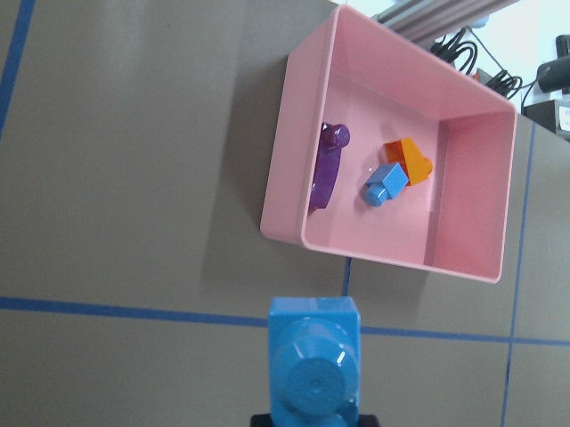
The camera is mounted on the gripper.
Between point (437, 155) and point (42, 298), the object deeper in the scene is point (437, 155).
Looking at point (171, 388) and point (565, 51), the one further back is point (565, 51).
Seen from the camera, of point (262, 326) and point (12, 278) the further one is point (262, 326).
The photo places point (28, 16) at a depth of 35.7 cm.
